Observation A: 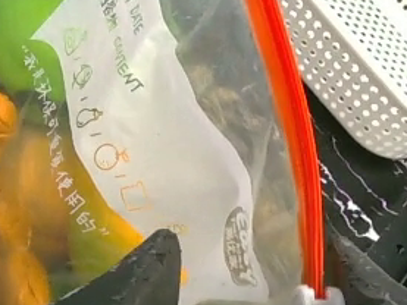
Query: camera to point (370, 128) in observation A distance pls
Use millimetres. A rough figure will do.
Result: 473 millimeters
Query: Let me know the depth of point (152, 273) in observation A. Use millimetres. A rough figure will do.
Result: 119 millimeters
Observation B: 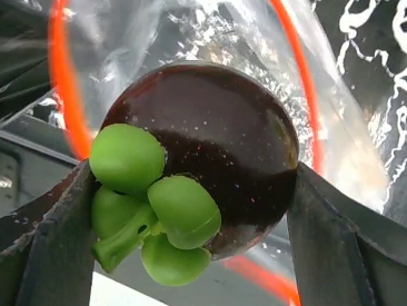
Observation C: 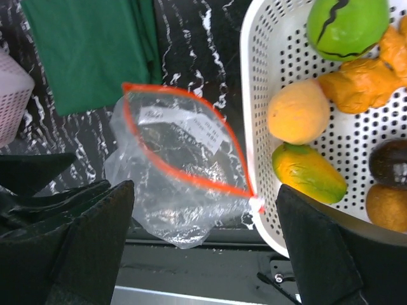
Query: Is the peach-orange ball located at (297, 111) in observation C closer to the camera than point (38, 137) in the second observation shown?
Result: yep
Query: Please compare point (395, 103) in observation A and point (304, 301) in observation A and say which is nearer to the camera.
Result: point (304, 301) in observation A
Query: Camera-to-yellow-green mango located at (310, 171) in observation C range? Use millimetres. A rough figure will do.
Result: 321 millimeters
